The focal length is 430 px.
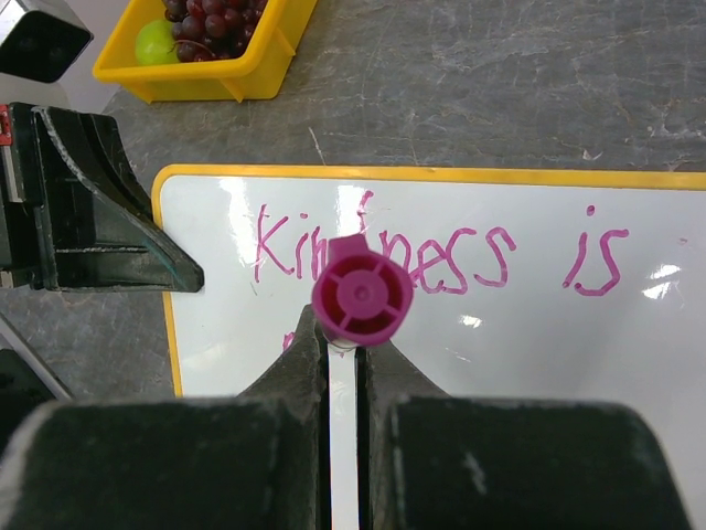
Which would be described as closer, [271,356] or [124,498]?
[124,498]

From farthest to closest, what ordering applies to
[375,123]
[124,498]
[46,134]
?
[375,123], [46,134], [124,498]

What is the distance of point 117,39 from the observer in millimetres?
505

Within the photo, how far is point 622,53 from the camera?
316 millimetres

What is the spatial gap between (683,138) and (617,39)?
9.9cm

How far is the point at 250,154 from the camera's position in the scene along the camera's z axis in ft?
1.414

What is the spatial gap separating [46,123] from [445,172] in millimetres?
202

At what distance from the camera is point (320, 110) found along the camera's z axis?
1.361 feet

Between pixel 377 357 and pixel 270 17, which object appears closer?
pixel 377 357

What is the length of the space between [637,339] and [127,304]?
419 mm

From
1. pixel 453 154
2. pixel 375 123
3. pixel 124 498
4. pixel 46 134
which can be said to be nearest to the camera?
pixel 124 498

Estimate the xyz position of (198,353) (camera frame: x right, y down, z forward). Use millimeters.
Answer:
(-92, 53, 258)

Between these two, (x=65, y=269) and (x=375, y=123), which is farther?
(x=375, y=123)

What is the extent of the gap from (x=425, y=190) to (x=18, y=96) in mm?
220

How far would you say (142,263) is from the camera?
9.51 inches

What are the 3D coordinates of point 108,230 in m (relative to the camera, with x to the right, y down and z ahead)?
(-0.137, -0.020, 0.241)

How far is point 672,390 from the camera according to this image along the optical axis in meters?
0.149

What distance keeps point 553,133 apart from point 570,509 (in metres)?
0.334

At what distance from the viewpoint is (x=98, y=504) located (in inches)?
1.24

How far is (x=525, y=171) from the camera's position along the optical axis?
15.7 cm

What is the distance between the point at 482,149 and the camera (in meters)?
0.332

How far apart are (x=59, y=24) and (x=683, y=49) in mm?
394

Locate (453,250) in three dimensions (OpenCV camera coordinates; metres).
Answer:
(0.041, -0.006, 0.174)
